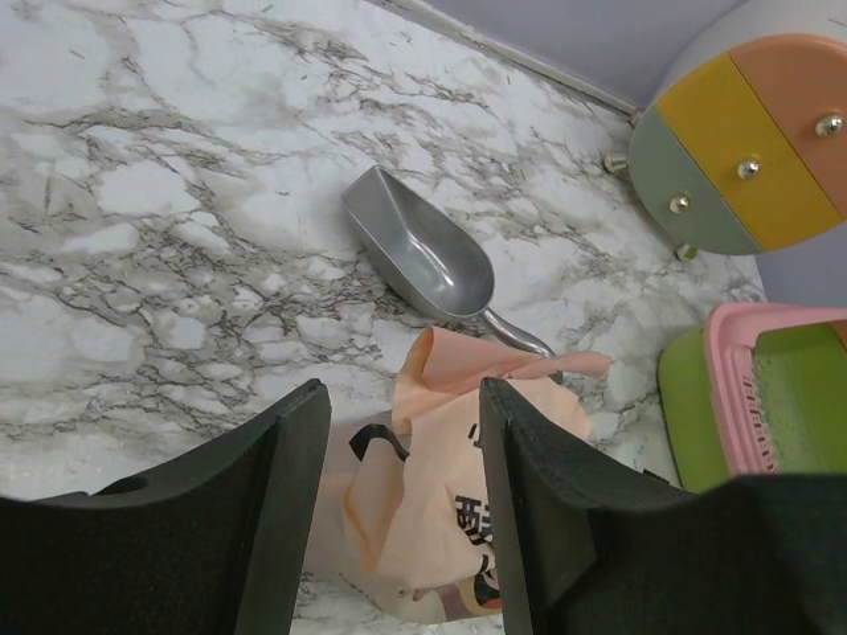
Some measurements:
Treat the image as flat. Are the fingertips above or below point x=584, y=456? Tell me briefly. In the image, the fingertips are above point x=584, y=456.
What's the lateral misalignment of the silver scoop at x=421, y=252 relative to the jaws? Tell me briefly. Should be 0.4 cm right.
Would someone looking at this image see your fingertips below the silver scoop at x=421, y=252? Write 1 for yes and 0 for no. 1.
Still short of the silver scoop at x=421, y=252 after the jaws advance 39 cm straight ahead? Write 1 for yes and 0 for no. 0
